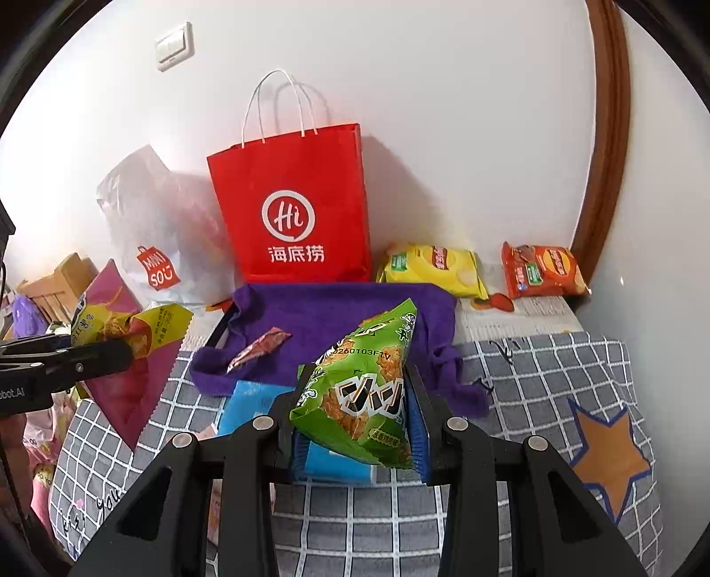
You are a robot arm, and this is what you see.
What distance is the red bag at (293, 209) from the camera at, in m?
0.371m

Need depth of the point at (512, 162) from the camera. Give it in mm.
387mm

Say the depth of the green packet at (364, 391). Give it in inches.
3.4in

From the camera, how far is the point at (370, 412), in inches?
3.3in

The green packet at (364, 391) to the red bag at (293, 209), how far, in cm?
34.2cm

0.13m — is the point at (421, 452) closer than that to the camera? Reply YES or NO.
YES

